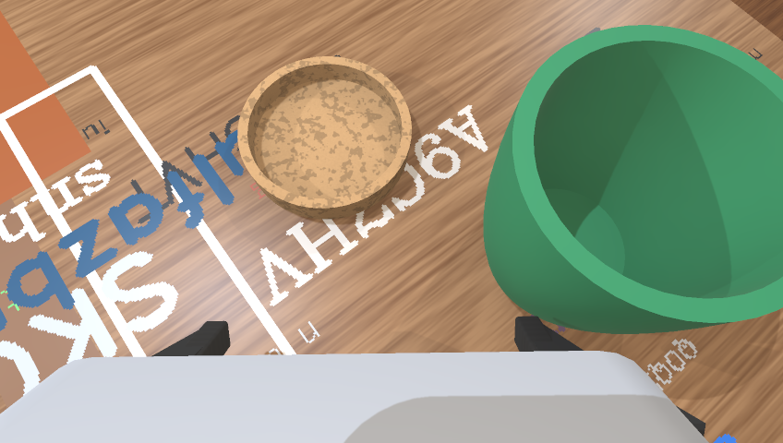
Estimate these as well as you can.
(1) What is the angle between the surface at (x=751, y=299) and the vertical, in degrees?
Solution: 90 deg.
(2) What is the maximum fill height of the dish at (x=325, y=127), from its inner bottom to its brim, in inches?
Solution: 0.4 inches.
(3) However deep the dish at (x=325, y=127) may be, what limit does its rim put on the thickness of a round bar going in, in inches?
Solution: 2.2 inches.
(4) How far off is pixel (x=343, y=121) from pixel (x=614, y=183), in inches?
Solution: 4.0 inches.
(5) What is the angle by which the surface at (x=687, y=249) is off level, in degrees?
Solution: 81 deg.
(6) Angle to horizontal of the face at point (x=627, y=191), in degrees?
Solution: 78 deg.
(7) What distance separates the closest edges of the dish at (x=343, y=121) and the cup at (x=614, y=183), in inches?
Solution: 1.3 inches.
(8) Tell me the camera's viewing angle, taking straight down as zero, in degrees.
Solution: 20 deg.
